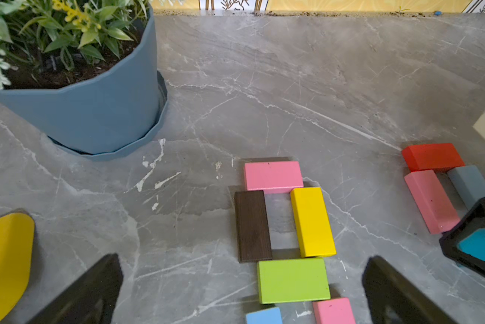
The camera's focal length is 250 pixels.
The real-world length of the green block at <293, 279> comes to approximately 2.4 inches.
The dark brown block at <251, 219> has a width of 1.1 inches.
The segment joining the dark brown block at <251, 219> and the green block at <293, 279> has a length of 2.3 inches.
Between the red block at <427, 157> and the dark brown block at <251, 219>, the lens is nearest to the dark brown block.
